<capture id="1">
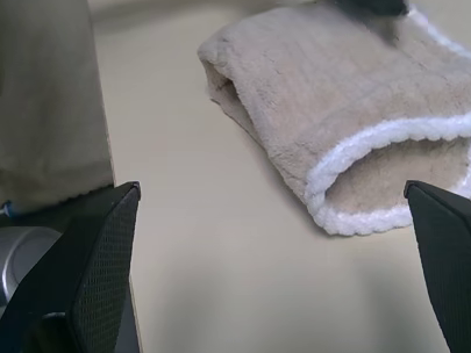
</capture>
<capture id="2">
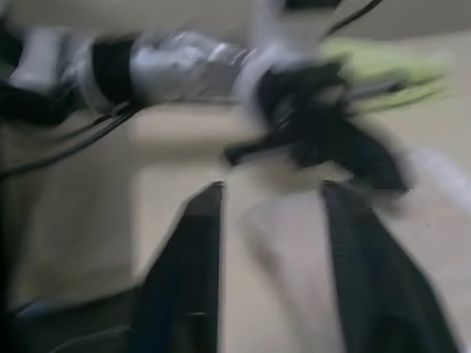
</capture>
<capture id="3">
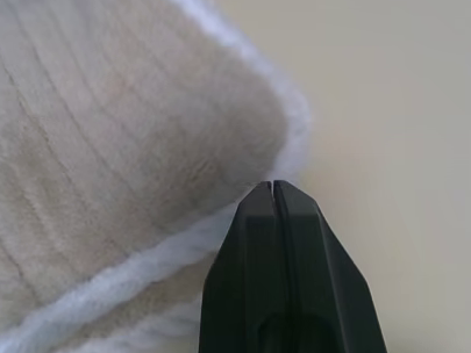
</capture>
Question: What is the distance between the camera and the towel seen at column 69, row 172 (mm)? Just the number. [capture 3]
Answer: 174

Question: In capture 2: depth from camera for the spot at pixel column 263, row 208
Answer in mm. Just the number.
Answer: 348

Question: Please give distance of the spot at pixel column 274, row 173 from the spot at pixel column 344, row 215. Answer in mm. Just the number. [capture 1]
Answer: 52

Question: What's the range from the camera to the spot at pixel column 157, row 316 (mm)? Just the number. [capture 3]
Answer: 156

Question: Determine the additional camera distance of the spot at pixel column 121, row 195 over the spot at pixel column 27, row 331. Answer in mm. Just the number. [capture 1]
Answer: 43

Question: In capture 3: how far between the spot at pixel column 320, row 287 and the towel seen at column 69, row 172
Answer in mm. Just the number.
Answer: 121

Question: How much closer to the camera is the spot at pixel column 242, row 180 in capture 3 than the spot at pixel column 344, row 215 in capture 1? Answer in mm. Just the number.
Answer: 49

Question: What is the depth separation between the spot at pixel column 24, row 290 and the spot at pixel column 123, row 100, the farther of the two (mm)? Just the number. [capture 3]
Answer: 34

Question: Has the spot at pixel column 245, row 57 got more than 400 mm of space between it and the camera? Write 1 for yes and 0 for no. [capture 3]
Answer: 0

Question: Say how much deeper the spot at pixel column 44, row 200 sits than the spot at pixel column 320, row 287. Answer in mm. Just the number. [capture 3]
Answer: 84

